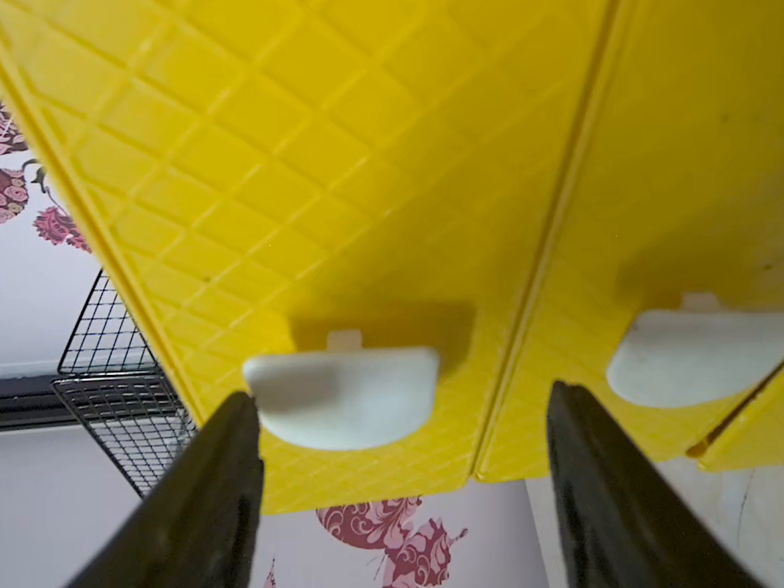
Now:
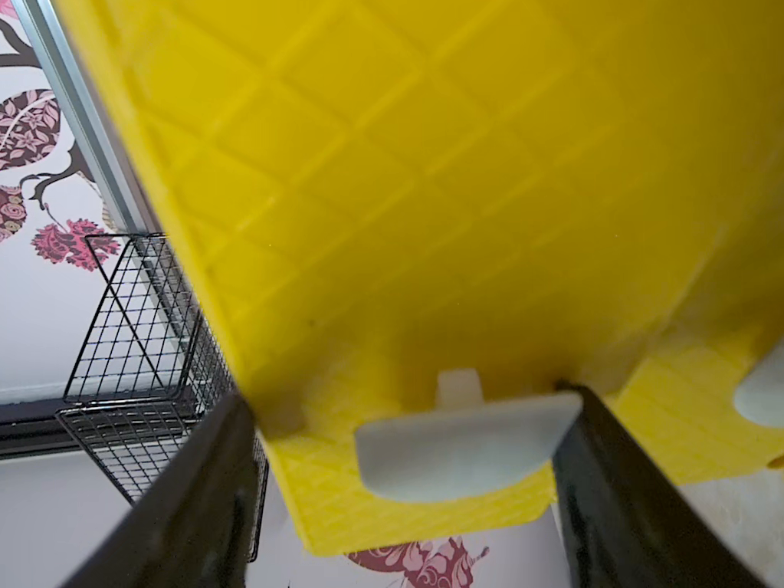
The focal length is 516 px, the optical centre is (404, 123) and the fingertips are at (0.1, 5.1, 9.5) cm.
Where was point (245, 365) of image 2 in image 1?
[159, 315]
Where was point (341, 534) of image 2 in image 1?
[280, 491]
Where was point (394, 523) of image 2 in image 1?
[327, 482]
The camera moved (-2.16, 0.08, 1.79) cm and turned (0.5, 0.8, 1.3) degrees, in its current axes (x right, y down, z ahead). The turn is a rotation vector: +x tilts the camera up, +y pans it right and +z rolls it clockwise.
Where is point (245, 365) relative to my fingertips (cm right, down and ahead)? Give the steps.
Match in image 1: (159, 315)
Lens distortion: small
Without the rotation = (159, 315) rotated by (-0.5, -0.8, -1.3) degrees = (154, 327)
Parallax in x = 154 - 245 = -91 px
Pixels from centre = 154 - 404 = -250 px
Depth = (focal length * move right - pixels from centre * move ahead) / parallax = (516 * (-2.16) - (-250) * 1.79) / (-91) = (-1114.56 - (-447.5)) / (-91) = -667.06 / (-91) = 7.3 cm
Right of the camera ~ -2.2 cm
Down from the camera ~ 3.2 cm
Offset = (right, down, depth) - fingertips = (-2.2, 3.2, 7.3) - (0.1, 5.1, 9.5) = (-2.3, -1.9, -2.2) cm
Would closing now pinch that exact spot? no
